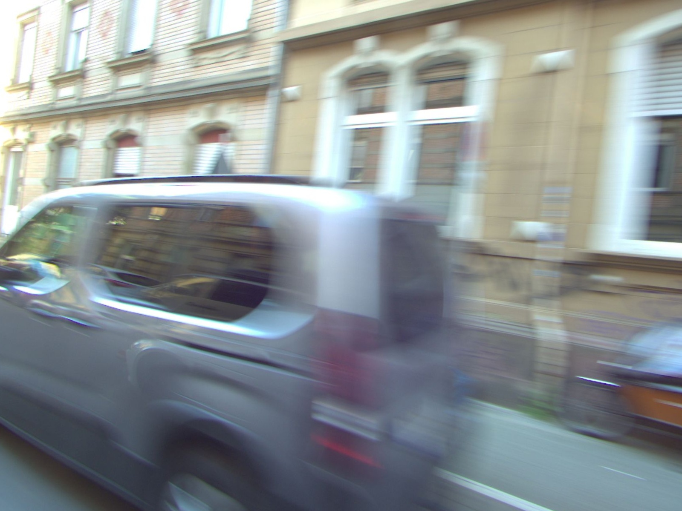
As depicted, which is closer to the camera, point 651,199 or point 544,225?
point 544,225

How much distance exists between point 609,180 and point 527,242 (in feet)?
3.36

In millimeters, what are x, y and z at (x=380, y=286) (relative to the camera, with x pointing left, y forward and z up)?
(-158, 1672, -119)

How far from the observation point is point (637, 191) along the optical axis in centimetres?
439

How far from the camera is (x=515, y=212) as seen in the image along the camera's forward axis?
184 inches

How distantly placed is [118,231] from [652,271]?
462cm

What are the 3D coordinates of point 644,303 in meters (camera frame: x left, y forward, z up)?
(-3.05, 4.06, -0.47)

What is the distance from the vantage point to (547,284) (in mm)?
4509

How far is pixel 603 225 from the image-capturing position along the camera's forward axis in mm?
4323

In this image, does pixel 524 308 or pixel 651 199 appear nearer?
pixel 524 308

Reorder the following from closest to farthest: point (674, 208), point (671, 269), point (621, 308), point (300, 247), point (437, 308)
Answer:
point (300, 247), point (437, 308), point (671, 269), point (621, 308), point (674, 208)

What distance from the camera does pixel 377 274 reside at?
1.61 m

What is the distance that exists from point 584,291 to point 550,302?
0.35 meters

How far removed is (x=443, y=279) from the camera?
226 centimetres

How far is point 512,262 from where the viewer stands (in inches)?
181

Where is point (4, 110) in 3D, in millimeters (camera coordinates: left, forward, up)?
(9821, 12958, 4066)

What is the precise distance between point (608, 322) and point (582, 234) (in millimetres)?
927

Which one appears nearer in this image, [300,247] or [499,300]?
[300,247]

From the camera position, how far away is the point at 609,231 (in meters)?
4.28

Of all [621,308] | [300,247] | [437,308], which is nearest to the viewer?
[300,247]

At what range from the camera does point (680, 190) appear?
8.29 meters

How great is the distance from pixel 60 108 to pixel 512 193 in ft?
37.1

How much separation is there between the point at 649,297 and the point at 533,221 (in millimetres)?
1335
